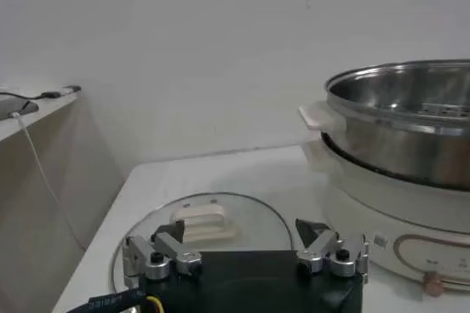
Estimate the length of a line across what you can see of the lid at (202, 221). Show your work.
True size ≈ 26.6 cm
Opposite edges: (139, 221), (284, 221)
Size in the image = 284 - 139 = 145 px
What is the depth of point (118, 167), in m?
0.763
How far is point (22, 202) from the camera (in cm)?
79.4
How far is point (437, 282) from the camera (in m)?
0.311
